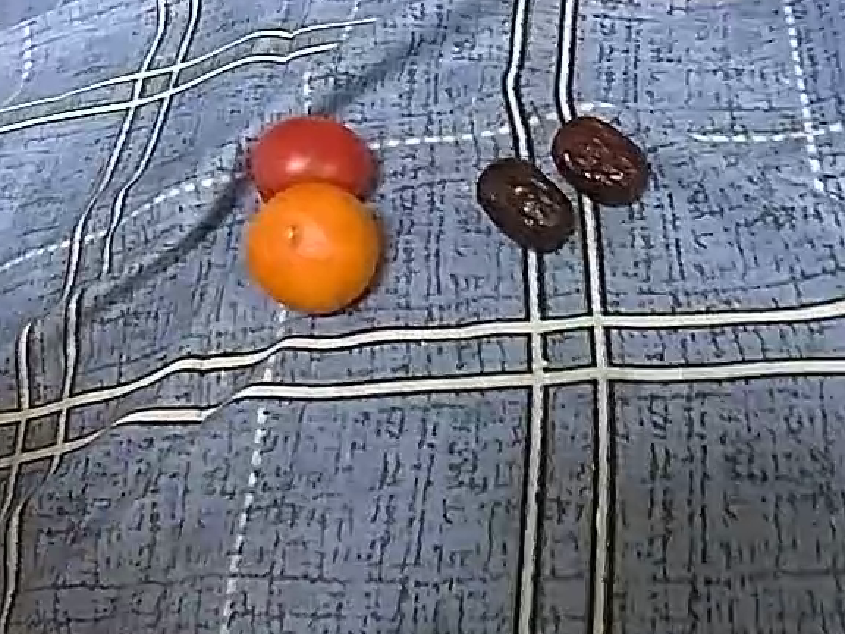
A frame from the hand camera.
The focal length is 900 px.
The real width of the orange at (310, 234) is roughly 0.035m.
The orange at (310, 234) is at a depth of 0.220m.
